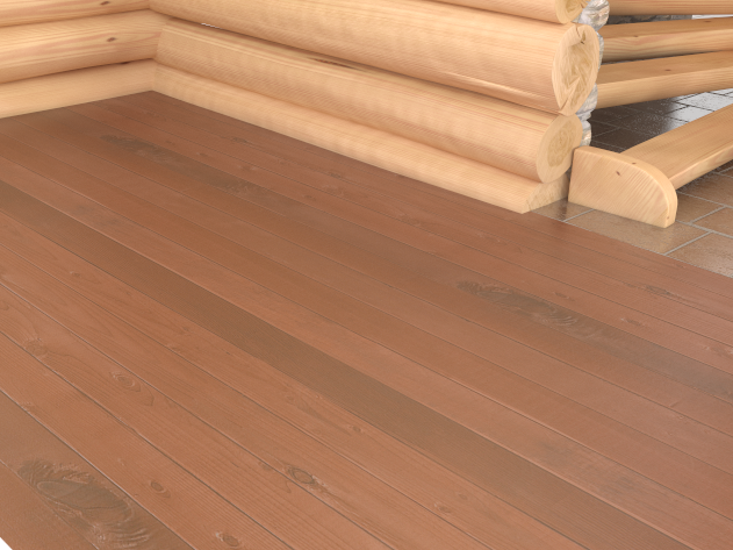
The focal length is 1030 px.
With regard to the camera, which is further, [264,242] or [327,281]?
[264,242]

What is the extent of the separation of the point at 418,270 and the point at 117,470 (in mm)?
1763

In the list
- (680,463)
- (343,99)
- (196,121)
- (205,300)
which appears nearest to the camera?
(680,463)

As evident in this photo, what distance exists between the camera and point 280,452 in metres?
3.04

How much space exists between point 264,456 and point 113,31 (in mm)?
4261

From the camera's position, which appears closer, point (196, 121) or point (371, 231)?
point (371, 231)

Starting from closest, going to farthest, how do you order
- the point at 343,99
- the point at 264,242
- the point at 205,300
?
the point at 205,300
the point at 264,242
the point at 343,99

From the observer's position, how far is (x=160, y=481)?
287 centimetres

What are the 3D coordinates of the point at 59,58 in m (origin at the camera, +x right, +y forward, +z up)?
(-1.90, 6.28, 1.34)

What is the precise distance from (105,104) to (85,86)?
180 mm

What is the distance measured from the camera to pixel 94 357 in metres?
3.50

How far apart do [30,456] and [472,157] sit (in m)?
2.91

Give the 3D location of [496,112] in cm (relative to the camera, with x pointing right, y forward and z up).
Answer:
(63, 504, 79)

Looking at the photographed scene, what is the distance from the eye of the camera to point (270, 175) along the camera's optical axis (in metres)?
5.34

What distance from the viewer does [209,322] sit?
378 centimetres

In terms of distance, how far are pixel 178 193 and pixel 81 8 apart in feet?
6.56

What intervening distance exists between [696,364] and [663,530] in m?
1.00

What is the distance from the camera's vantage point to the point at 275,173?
5359 mm

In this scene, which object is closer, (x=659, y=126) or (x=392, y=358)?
(x=392, y=358)

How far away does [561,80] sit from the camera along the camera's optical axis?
468 cm

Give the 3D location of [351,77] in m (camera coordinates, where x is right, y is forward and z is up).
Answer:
(-0.08, 5.65, 1.08)

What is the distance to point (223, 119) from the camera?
6.27 meters

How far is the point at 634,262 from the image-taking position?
4478mm
